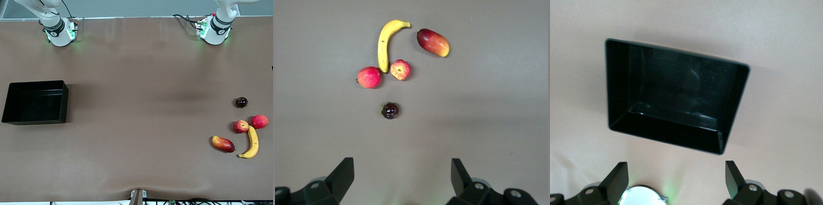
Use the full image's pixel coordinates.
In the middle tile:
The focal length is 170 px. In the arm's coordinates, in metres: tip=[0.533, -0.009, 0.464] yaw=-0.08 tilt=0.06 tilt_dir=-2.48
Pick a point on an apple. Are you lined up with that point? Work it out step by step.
Apple: at (400, 69)
Where the gripper would land: (415, 104)
Gap right in the image ≈ -0.047 m
Gap up in the image ≈ 0.126 m
Image right, in the arm's axes = (cos(yaw), sin(yaw)) = (cos(-0.08), sin(-0.08)) = (0.997, -0.080)
Image up, in the arm's axes = (-sin(yaw), cos(yaw)) = (0.080, 0.997)
Move = gap right * image right + gap up * image up = -0.047 * (0.997, -0.080) + 0.126 * (0.080, 0.997) = (-0.037, 0.129) m
Goal = tip + move = (0.533, -0.009) + (-0.037, 0.129) = (0.496, 0.120) m
Length of the move = sqrt((-0.037)^2 + 0.129^2) = 0.134 m
Lined up (within 0.02 m)? 0.134 >= 0.02, so no
